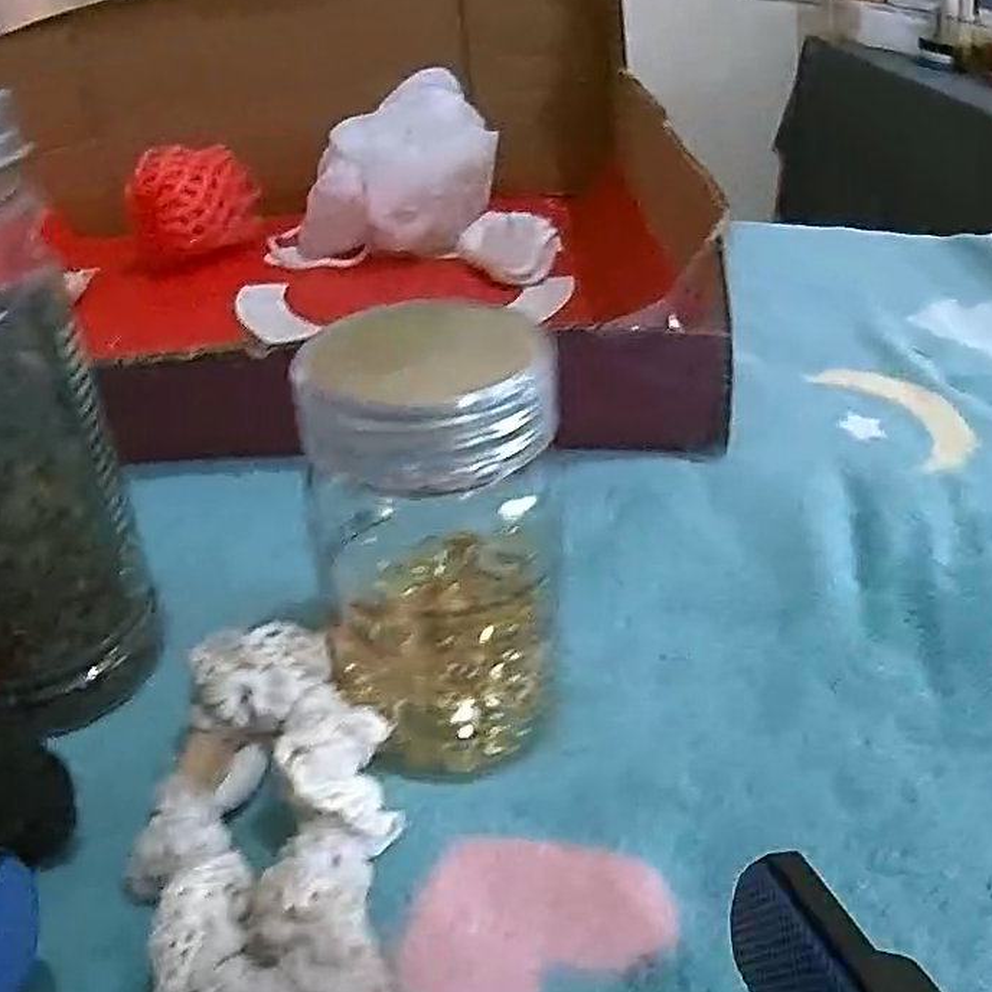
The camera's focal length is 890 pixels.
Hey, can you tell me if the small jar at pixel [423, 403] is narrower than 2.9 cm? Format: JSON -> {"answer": false}
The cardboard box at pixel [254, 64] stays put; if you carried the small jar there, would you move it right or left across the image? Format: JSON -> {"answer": "left"}
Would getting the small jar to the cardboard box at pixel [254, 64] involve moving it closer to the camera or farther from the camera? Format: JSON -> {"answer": "farther"}
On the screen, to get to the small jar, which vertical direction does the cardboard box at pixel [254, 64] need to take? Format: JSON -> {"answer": "down"}
